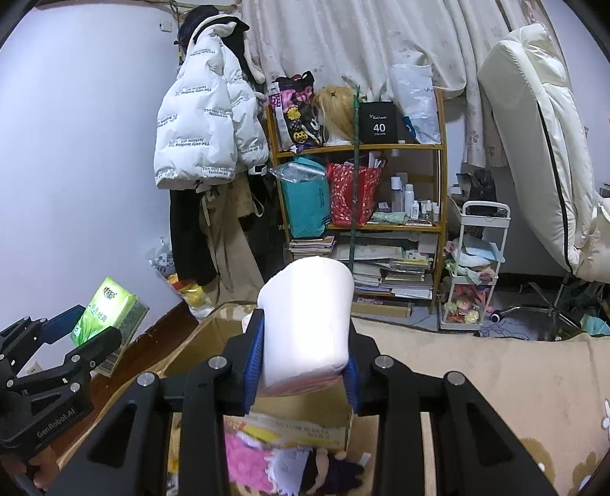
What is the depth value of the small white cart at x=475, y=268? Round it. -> Close to 73 cm.
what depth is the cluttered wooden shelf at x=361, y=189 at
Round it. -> About 90 cm.
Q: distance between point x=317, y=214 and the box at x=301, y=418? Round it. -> I'd say 84 cm.
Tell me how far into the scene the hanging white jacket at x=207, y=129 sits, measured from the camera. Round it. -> 67 cm.
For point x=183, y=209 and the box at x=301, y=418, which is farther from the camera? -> I think point x=183, y=209.
